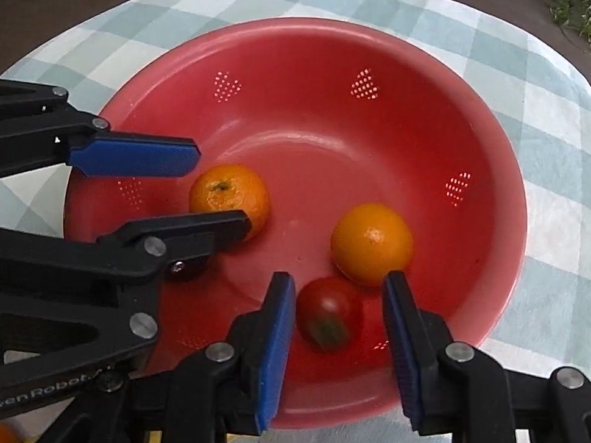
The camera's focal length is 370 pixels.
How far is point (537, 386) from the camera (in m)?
0.066
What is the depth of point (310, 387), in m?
0.100
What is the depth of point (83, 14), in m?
1.185
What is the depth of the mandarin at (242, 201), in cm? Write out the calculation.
Physical span ≈ 3.7 cm
Edges: (198, 178), (269, 215)
Span in pixels = √((269 − 198)² + (215 − 178)²) = 80 px
Depth = focal length × physical span ÷ span in pixels = 370 × 3.7 ÷ 80 = 17.1 cm
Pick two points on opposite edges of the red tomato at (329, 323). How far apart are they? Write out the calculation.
Physical span ≈ 2.9 cm
Edges: (329, 276), (329, 351)
Span in pixels = 351 − 276 = 75 px
